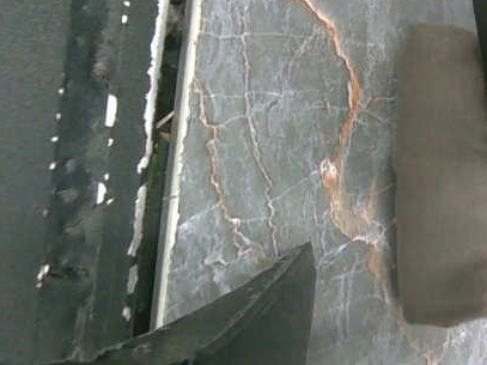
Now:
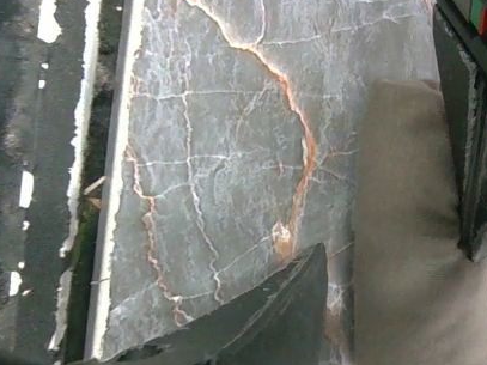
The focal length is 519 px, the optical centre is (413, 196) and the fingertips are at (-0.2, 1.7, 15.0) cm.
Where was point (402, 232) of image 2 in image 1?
[441, 173]
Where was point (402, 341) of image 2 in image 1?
[442, 278]
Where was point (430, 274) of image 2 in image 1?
[468, 213]
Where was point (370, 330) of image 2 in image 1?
[411, 267]
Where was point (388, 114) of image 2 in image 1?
[423, 52]
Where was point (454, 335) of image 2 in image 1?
out of view
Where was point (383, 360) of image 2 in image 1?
[423, 296]
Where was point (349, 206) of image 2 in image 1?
[391, 149]
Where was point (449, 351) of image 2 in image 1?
out of view
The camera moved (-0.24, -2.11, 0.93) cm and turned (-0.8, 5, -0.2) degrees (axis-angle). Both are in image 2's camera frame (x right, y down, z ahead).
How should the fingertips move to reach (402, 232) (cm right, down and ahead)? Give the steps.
Match in image 1: (441, 173)
Lens distortion: small
With the camera's turn undone = (441, 173) rotated by (0.8, -5, 0.2) degrees = (396, 166)
Disparity in y = 166 − 232 = -66 px
Pixels from centre = 166 − 196 = -30 px
Depth = (focal length × move down − pixels from centre × move ahead) ÷ disparity = (519 × (-2.11) − (-30) × 0.93) ÷ (-66) = (-1095.09 − (-27.9)) ÷ (-66) = -1067.19 ÷ (-66) = 16.2 cm
Right of the camera = (x − centre x) × depth ÷ focal length = (402 − 413) × 16.2 ÷ 519 = -0.3 cm
Down from the camera = (y − centre y) × depth ÷ focal length = (232 − 196) × 16.2 ÷ 519 = 1.1 cm
From the fingertips = (right, down, depth) − fingertips = (-0.3, 1.1, 16.2) − (-0.2, 1.7, 15.0) = (-0.1, -0.6, 1.2) cm
If I closed now, would that point be between the fingertips? maybe
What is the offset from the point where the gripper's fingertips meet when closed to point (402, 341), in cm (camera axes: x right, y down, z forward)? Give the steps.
Match in image 1: (442, 278)
Lens distortion: small
With the camera's turn undone = (442, 278) rotated by (0.8, -5, 0.2) degrees = (396, 271)
Disparity in y = 271 − 341 = -70 px
Pixels from centre = 271 − 196 = 75 px
Depth = (focal length × move down − pixels from centre × move ahead) ÷ disparity = (519 × (-2.11) − 75 × 0.93) ÷ (-70) = (-1095.09 − 69.75) ÷ (-70) = -1164.84 ÷ (-70) = 16.6 cm
Right of the camera = (x − centre x) × depth ÷ focal length = (402 − 413) × 16.6 ÷ 519 = -0.4 cm
Down from the camera = (y − centre y) × depth ÷ focal length = (341 − 196) × 16.6 ÷ 519 = 4.6 cm
From the fingertips = (right, down, depth) − fingertips = (-0.4, 4.6, 16.6) − (-0.2, 1.7, 15.0) = (-0.2, 2.9, 1.6) cm
If I closed now, would that point be between the fingertips? no
